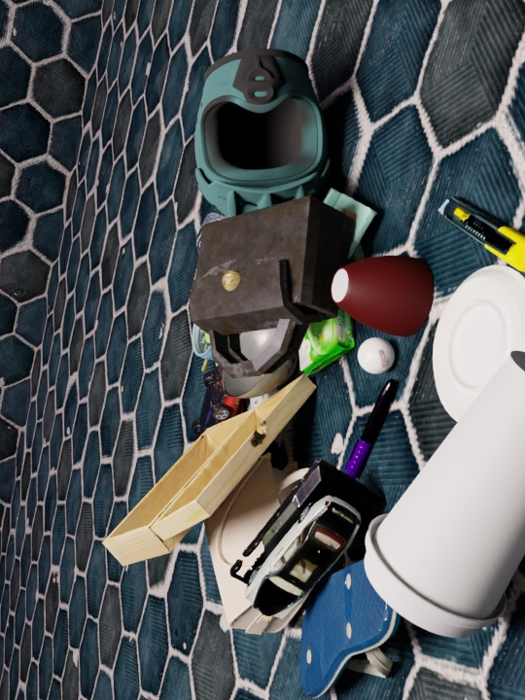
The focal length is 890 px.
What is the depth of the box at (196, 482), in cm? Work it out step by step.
Opposite edges: (298, 377), (124, 565)
Actual span across the view: about 33.2 cm
Span in the image = sqrt((298 - 124)^2 + (565 - 377)^2) = 256 px
Depth = focal length * actual span / span in the image = 890 * 33.2 / 256 = 115.4 cm
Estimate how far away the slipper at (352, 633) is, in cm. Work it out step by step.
Opposite edges: (301, 689), (394, 611)
Actual span across the view: about 12.7 cm
Span in the image = sqrt((394 - 301)^2 + (689 - 611)^2) = 121 px
Depth = focal length * actual span / span in the image = 890 * 12.7 / 121 = 93.4 cm
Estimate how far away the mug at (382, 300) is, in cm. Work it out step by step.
Opposite edges: (331, 294), (433, 294)
Actual span across the view: about 11.1 cm
Span in the image = 433 - 331 = 102 px
Depth = focal length * actual span / span in the image = 890 * 11.1 / 102 = 96.9 cm
